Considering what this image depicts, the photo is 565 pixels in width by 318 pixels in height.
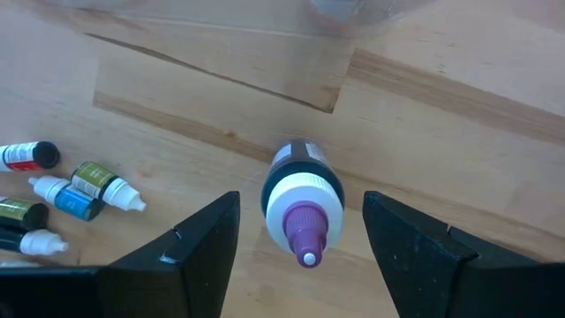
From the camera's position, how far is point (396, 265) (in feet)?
0.28

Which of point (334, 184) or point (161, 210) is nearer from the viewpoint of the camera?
point (334, 184)

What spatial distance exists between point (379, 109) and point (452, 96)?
4.6cm

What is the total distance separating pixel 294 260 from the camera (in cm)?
20.7

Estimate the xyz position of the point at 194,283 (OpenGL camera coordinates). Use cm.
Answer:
(-1.9, -2.7, -6.3)

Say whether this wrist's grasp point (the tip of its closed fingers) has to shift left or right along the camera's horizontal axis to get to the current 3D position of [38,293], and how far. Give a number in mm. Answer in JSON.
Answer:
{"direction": "left", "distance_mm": 39}

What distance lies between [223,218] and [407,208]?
0.06 metres

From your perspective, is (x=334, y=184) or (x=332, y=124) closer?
(x=334, y=184)

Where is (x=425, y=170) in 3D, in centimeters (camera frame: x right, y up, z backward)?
(9.6, -0.8, -19.1)

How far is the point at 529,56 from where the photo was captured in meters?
0.17

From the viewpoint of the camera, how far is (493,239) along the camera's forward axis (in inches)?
7.75

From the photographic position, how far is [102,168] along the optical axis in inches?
7.60

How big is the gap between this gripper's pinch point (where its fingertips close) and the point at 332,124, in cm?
9.2

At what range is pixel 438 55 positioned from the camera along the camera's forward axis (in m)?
0.18

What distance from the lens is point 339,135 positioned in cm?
18.9

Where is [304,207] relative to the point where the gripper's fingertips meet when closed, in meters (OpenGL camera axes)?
(-0.003, 0.003, 0.016)

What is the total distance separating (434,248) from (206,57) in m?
0.17

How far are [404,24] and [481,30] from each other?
47mm

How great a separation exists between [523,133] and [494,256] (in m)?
0.17

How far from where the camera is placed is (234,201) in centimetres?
9.6

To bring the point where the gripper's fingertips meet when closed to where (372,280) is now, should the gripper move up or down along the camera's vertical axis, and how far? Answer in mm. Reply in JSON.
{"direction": "down", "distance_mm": 69}

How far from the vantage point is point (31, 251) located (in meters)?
0.20

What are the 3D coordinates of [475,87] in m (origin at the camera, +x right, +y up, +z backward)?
(0.122, 0.045, -0.180)

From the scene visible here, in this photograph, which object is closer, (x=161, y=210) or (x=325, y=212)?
(x=325, y=212)

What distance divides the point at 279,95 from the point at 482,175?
145mm
